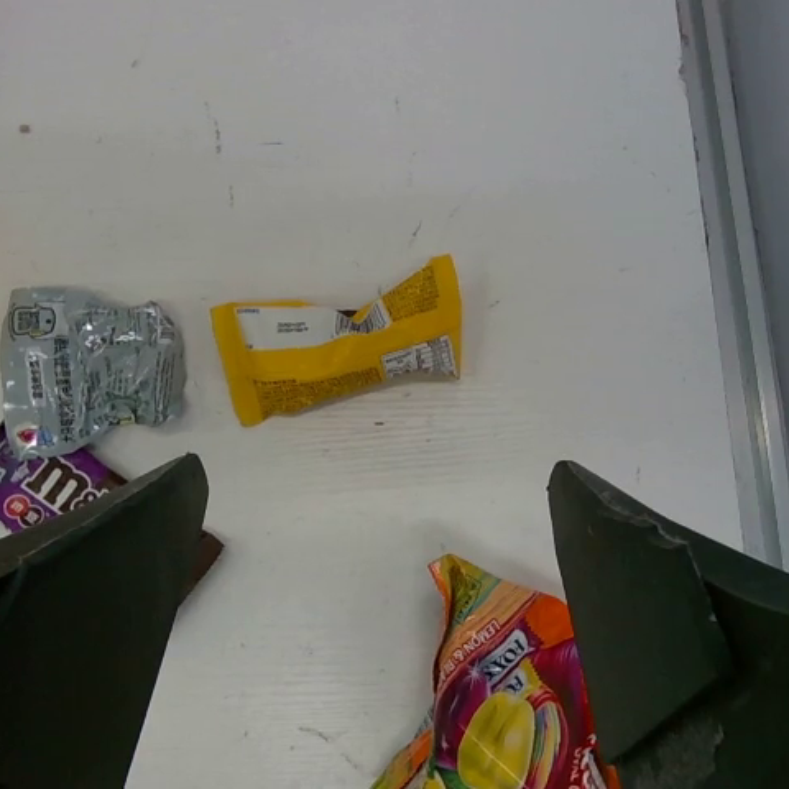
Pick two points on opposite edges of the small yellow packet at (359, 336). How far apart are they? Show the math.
Real size: about 12.5 cm
Edge pixels: (224, 368), (461, 312)
Apparent size = sqrt((461 - 224)^2 + (368 - 312)^2) = 244 px
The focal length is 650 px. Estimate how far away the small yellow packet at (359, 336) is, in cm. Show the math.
Distance from the camera = focal length * real size / apparent size = 650 * 12.5 / 244 = 33.3 cm
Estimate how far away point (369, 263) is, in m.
0.358
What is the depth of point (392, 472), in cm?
34.2
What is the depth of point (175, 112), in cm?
36.9
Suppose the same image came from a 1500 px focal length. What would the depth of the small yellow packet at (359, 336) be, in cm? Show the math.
Distance from the camera = focal length * real size / apparent size = 1500 * 12.5 / 244 = 76.8 cm
